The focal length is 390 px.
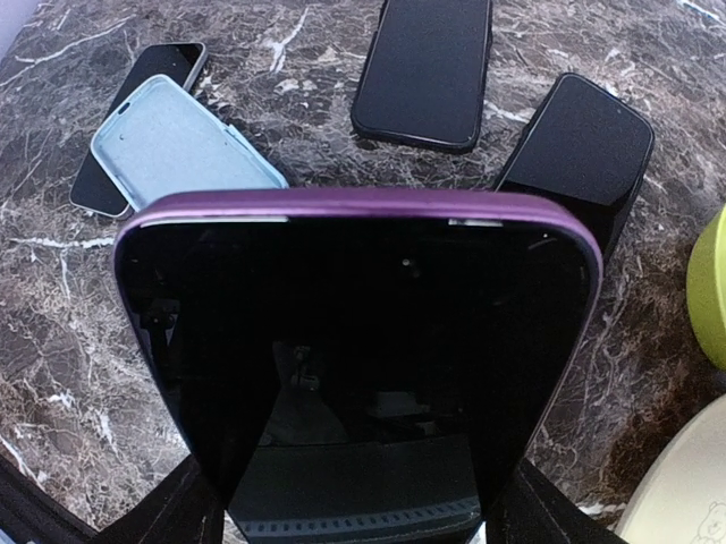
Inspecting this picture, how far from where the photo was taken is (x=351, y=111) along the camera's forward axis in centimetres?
21.9

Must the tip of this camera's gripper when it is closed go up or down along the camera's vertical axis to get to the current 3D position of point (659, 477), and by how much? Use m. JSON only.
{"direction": "down", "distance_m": 0.054}

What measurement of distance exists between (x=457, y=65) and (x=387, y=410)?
22.0 cm

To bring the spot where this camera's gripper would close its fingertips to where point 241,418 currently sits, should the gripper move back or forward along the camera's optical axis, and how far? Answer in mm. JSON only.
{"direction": "back", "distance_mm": 23}

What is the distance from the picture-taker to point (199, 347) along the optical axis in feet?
0.201

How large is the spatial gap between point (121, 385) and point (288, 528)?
0.565 ft

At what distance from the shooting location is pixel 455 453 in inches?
2.90

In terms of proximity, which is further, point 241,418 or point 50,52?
point 50,52

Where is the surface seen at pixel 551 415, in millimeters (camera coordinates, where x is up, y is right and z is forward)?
(-73, 103, 174)

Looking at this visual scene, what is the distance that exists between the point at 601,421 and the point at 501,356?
0.545ft

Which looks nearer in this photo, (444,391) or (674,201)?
(444,391)

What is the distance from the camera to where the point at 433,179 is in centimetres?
20.9

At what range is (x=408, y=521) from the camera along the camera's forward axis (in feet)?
0.284

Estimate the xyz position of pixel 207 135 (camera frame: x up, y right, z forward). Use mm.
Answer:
(86, -91, 221)

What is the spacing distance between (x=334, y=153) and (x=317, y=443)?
0.179m

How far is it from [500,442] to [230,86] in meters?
0.265

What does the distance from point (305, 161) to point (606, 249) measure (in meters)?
0.176

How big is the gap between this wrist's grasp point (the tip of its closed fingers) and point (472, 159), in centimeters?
17.8

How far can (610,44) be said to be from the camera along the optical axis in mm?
216

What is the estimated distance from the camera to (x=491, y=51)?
224 mm

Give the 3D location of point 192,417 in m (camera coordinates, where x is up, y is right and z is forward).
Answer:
(-0.029, -0.032, 0.069)

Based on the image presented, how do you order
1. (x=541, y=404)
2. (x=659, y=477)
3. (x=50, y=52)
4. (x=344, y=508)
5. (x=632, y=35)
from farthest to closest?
(x=50, y=52) → (x=632, y=35) → (x=659, y=477) → (x=344, y=508) → (x=541, y=404)

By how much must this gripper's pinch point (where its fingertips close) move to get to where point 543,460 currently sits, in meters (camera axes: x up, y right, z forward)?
(-0.045, 0.099, 0.075)

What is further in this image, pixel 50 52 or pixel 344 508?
pixel 50 52

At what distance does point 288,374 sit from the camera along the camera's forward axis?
0.215 feet

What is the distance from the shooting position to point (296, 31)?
0.811 feet

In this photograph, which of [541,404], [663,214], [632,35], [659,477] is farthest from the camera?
[632,35]
